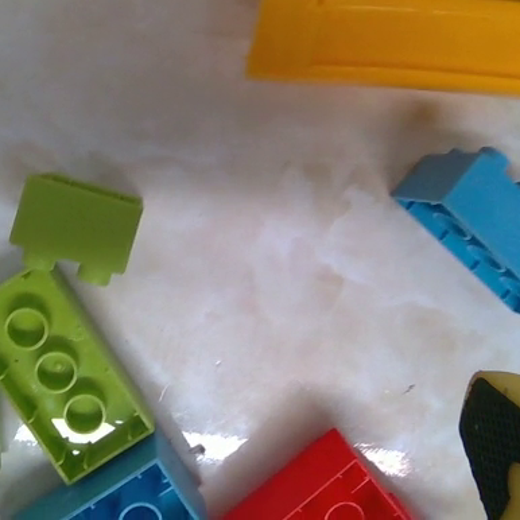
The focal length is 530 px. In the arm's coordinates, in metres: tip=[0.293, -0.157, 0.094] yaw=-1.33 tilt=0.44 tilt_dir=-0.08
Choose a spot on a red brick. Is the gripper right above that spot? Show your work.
Red brick: pixel (319, 485)
Spot straight below the gripper: (164, 295)
Gap right in the picture ≈ 0.045 m
Gap up in the picture ≈ -0.054 m
Picture right, in the arm's axes = (cos(yaw), sin(yaw)) = (cos(-1.33), sin(-1.33)) = (0.238, -0.971)
Picture up, in the arm's axes = (-sin(yaw), cos(yaw)) = (0.971, 0.238)
Move = gap right · picture right + gap up · picture up = 0.045 · (0.238, -0.971) + (-0.054) · (0.971, 0.238) = (-0.042, -0.057) m
Target = tip + move = (0.293, -0.157) + (-0.042, -0.057) = (0.251, -0.214) m
Length of the move = √((-0.042)² + (-0.057)²) = 0.071 m
Lined up (within 0.02 m)? 0.071 ≥ 0.02, so no
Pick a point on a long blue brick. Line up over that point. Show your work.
Long blue brick: pixel (508, 240)
Spot straight below the gripper: (164, 295)
Gap right in the picture ≈ 0.097 m
Gap up in the picture ≈ 0.022 m
Picture right, in the arm's axes = (cos(yaw), sin(yaw)) = (cos(-1.33), sin(-1.33)) = (0.238, -0.971)
Picture up, in the arm's axes = (-sin(yaw), cos(yaw)) = (0.971, 0.238)
Move = gap right · picture right + gap up · picture up = 0.097 · (0.238, -0.971) + 0.022 · (0.971, 0.238) = (0.044, -0.089) m
Target = tip + move = (0.293, -0.157) + (0.044, -0.089) = (0.337, -0.246) m
Length of the move = √(0.044² + (-0.089)²) = 0.099 m
Lined up to begin with (within 0.02 m)? 0.099 ≥ 0.02, so no
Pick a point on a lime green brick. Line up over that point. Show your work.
Lime green brick: pixel (50, 372)
Spot straight below the gripper: (164, 295)
Gap right in the picture ≈ -0.036 m
Gap up in the picture ≈ -0.021 m
Picture right, in the arm's axes = (cos(yaw), sin(yaw)) = (cos(-1.33), sin(-1.33)) = (0.238, -0.971)
Picture up, in the arm's axes = (-sin(yaw), cos(yaw)) = (0.971, 0.238)
Move = gap right · picture right + gap up · picture up = -0.036 · (0.238, -0.971) + (-0.021) · (0.971, 0.238) = (-0.029, 0.030) m
Target = tip + move = (0.293, -0.157) + (-0.029, 0.030) = (0.264, -0.127) m
Length of the move = √((-0.029)² + 0.030²) = 0.042 m
Lined up to begin with (within 0.02 m)? 0.042 ≥ 0.02, so no
